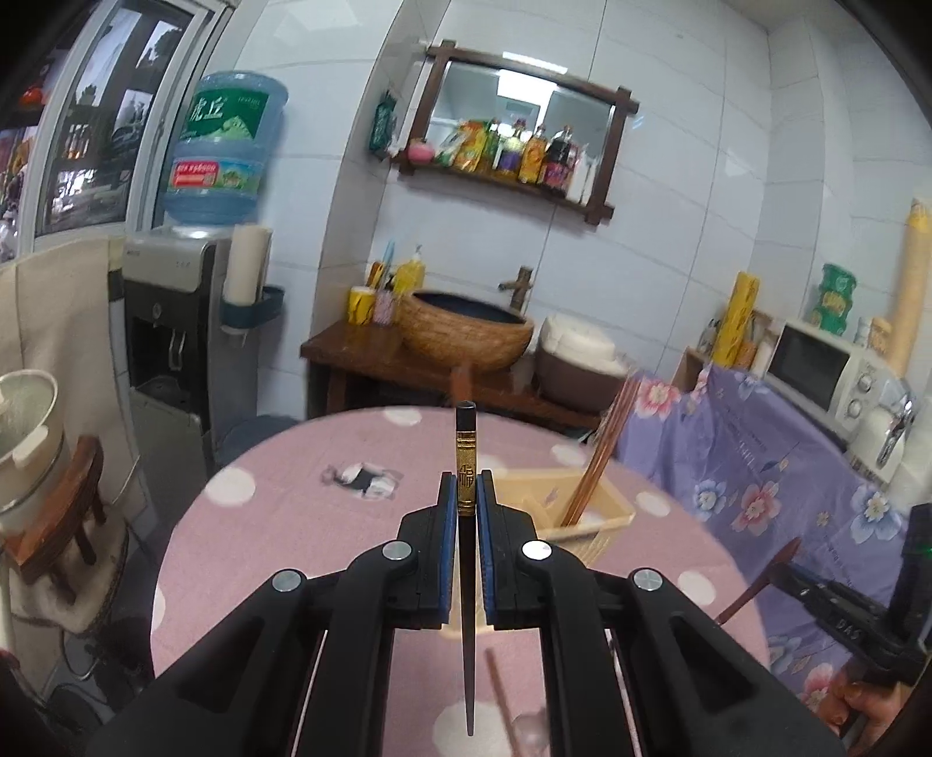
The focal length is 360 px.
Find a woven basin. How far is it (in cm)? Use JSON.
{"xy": [451, 329], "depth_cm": 84.3}
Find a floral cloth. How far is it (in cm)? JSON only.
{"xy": [742, 461], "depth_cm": 80.6}
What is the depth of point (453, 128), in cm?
100.3
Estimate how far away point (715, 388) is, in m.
1.03
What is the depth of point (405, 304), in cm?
90.4
